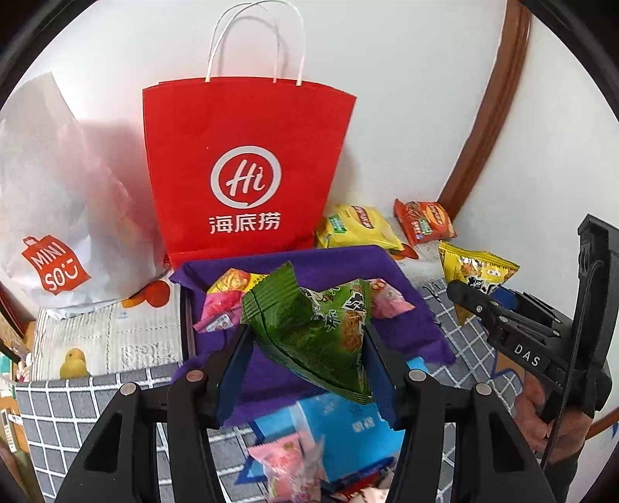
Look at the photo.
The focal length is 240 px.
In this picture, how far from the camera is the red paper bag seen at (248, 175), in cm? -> 25.7 cm.
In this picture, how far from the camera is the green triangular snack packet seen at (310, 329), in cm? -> 9.6 cm.
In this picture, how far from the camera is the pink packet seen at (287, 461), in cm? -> 17.7 cm.
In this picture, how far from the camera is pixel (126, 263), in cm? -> 24.6 cm.
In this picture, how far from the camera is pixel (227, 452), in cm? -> 18.2 cm.
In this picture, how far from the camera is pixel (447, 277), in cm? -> 17.4 cm.
